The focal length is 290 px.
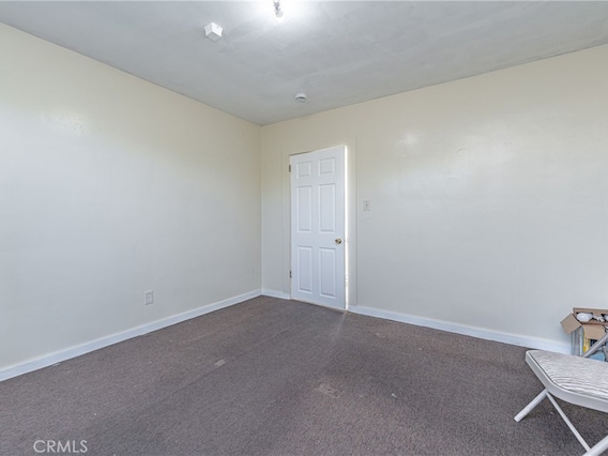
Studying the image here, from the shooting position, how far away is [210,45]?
7.71 feet

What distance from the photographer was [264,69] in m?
2.72

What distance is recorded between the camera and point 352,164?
3.63 m

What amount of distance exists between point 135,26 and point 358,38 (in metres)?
1.67

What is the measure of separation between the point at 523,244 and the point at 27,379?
4241 mm

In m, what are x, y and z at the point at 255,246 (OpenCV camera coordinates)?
(-0.74, 0.28, 4.36)

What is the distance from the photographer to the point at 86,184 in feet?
8.25

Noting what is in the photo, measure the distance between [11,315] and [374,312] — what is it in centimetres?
336

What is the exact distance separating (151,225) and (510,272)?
3599 millimetres

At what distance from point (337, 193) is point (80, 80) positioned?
280 centimetres

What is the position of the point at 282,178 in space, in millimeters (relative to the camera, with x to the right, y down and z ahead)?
(-325, -730, 4255)

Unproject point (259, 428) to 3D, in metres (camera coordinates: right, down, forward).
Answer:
(-0.25, 1.14, 1.64)

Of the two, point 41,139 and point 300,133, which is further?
point 300,133

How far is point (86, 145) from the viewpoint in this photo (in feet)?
8.25

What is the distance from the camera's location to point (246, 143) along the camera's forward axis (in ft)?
13.8

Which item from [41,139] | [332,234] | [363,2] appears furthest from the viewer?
[332,234]

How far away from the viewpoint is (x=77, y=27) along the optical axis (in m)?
2.13

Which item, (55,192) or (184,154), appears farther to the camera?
(184,154)

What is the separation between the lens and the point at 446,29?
218 centimetres

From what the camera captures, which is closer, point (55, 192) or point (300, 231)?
point (55, 192)

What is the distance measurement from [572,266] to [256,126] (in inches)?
158

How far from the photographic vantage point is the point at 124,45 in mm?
2343

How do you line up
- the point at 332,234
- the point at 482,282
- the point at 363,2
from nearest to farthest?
1. the point at 363,2
2. the point at 482,282
3. the point at 332,234
